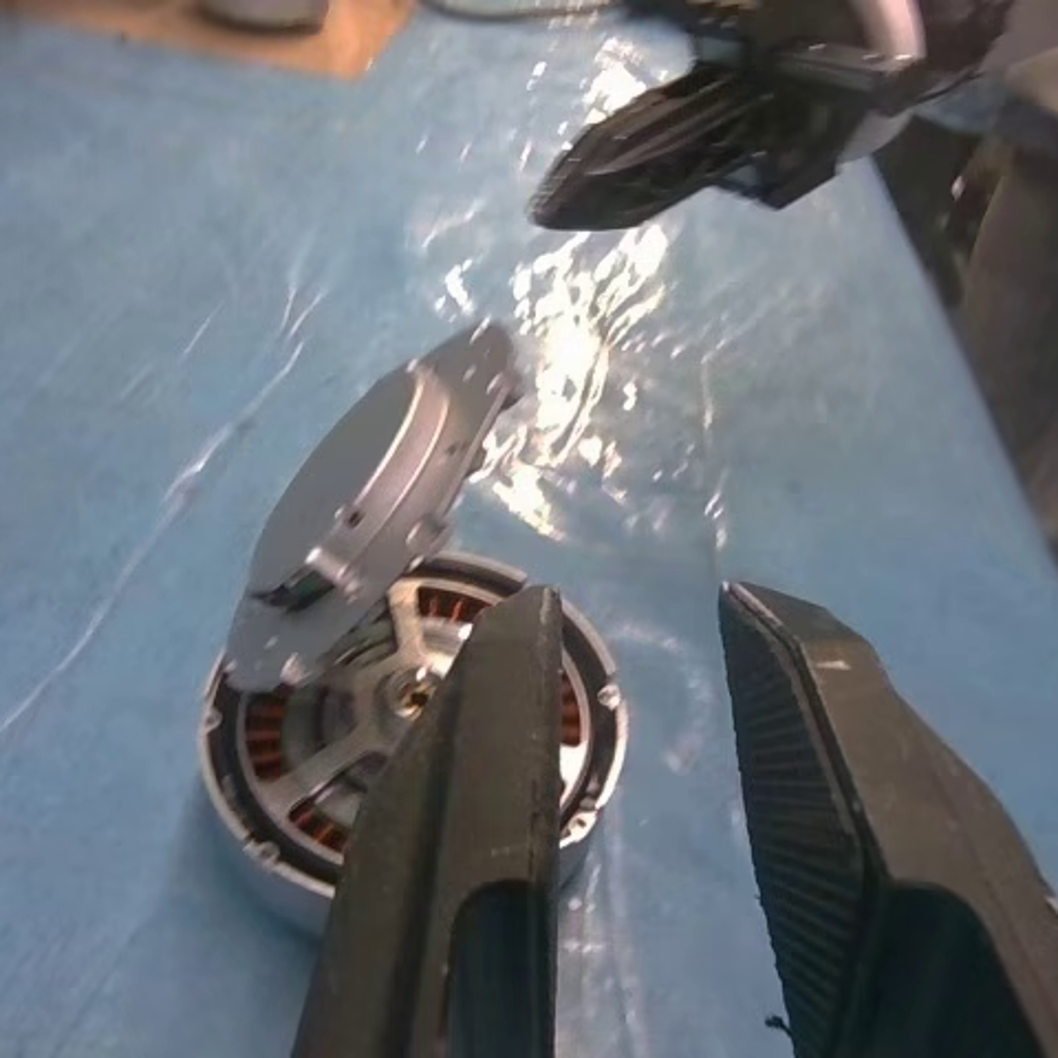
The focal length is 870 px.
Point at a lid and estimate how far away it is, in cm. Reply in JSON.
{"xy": [360, 516], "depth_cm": 15.8}
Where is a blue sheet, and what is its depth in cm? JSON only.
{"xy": [131, 265], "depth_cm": 34.6}
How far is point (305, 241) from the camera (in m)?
0.376
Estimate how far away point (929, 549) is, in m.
0.296
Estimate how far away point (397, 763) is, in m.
0.072
